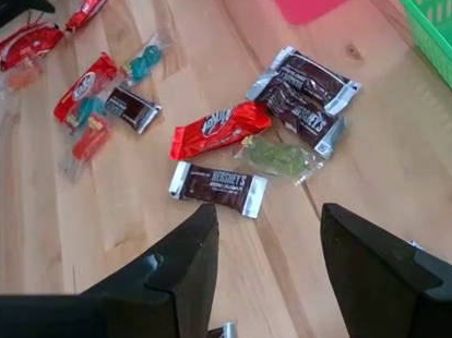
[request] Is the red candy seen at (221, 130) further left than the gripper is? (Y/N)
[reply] Y
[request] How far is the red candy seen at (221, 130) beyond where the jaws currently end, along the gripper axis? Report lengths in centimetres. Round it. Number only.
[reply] 18
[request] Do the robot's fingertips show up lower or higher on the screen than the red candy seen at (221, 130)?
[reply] lower
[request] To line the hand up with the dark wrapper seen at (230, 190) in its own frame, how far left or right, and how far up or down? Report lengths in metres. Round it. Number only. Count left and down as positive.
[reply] [0.02, 0.06]
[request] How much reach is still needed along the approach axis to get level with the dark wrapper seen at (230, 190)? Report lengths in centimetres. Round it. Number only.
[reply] 15
